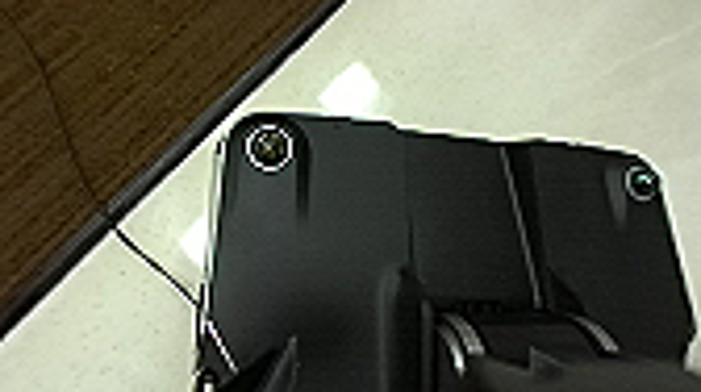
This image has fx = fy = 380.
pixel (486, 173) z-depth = 505 mm
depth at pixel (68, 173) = 649 mm
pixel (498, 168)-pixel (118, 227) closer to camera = pixel (498, 168)
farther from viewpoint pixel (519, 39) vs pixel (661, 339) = pixel (519, 39)
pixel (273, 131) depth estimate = 441 mm
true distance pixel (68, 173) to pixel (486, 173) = 679 mm
